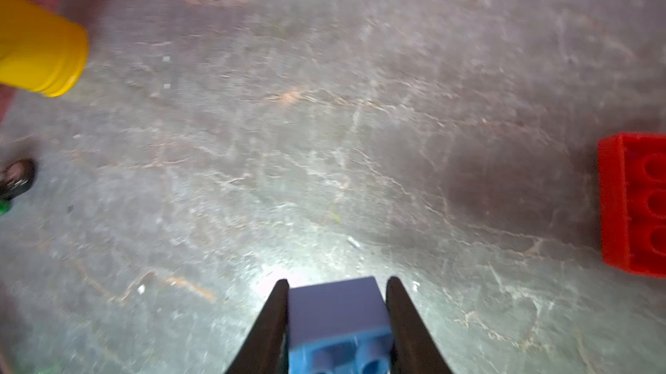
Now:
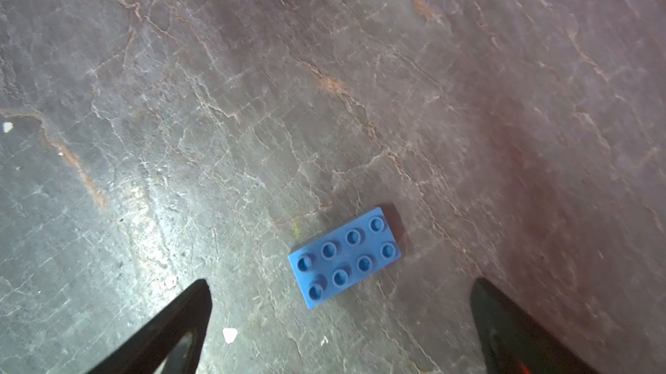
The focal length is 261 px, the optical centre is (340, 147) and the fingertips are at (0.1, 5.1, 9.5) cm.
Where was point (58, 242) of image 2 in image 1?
[204, 339]
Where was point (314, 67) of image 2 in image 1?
[271, 95]
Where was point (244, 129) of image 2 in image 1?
[257, 177]
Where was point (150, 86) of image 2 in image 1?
[191, 200]
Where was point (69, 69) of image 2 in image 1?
[148, 229]
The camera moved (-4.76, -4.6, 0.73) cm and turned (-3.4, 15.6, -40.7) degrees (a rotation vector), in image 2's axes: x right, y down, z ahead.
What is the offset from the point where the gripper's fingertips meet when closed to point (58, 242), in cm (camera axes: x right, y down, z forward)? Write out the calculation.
Same point in image 1: (204, 339)
Lens distortion: small, but non-square pixels can throw off triangulation
Depth ≈ 16.1 cm
Right of the camera ≈ -17.4 cm
Down from the camera ≈ 5.5 cm
Offset = (right, down, depth) - fingertips = (-17.4, 5.5, 16.1) - (0.1, 5.1, 9.5) = (-17.5, 0.4, 6.6) cm
Is that point where the fingertips would close? no
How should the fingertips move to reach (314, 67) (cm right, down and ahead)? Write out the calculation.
Same point in image 1: (271, 95)
Lens distortion: small
Without the rotation = (271, 95) rotated by (3.4, -15.6, 40.7) degrees = (256, 12)
Shift in x = 256 - 314 = -58 px
Pixels from centre = 256 - 340 = -84 px
Depth = (focal length × move right - pixels from centre × move ahead) / shift = (261 × (-4.76) - (-84) × 0.73) / (-58) = (-1242.36 - (-61.32)) / (-58) = -1181.04 / (-58) = 20.4 cm
Right of the camera ≈ -2.0 cm
Down from the camera ≈ -5.8 cm
Offset = (right, down, depth) - fingertips = (-2.0, -5.8, 20.4) - (0.1, 5.1, 9.5) = (-2.1, -10.9, 10.9) cm
Is that point where the fingertips would close? no
